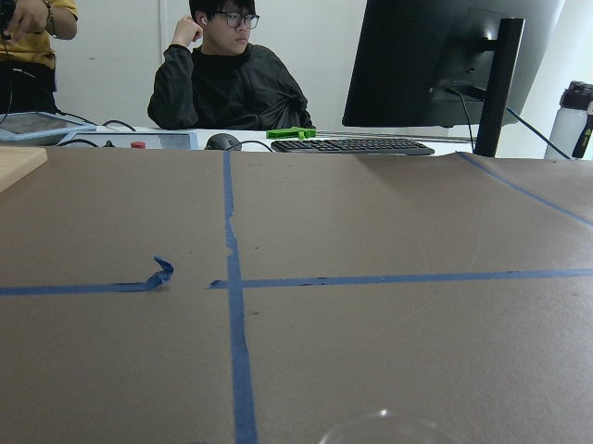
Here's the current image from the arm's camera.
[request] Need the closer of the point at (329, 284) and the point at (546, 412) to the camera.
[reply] the point at (546, 412)
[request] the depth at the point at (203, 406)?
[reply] 20.9 cm
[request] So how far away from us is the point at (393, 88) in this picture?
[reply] 76.6 cm
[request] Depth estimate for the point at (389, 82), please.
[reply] 75.8 cm
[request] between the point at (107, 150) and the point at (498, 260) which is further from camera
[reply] the point at (107, 150)
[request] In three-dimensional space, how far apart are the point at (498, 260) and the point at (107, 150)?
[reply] 53.6 cm
